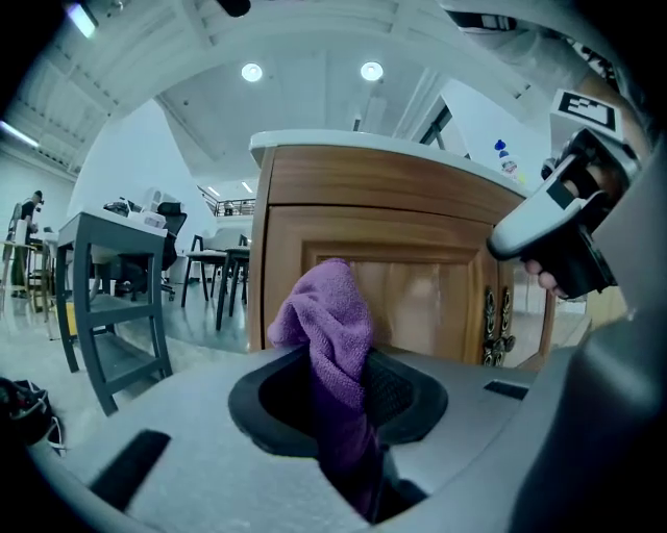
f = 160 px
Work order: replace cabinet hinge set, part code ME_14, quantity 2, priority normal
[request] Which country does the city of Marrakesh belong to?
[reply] Morocco
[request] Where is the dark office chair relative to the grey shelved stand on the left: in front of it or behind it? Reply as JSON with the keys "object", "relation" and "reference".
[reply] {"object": "dark office chair", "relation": "behind", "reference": "grey shelved stand"}
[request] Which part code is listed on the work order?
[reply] ME_14
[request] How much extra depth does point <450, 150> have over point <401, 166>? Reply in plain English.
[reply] 2608 millimetres more distance.
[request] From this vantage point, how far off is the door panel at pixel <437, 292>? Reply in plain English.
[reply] Looks like 147 millimetres.
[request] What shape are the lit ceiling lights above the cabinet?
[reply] Round
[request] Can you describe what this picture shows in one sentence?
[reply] A wide-angle view from a gripper shows a purple cloth held in front of a brown wooden cabinet, in a bright open room with tables, chairs and a person standing at the far left.
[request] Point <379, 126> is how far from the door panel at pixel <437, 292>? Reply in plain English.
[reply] Around 6191 millimetres, point to point.
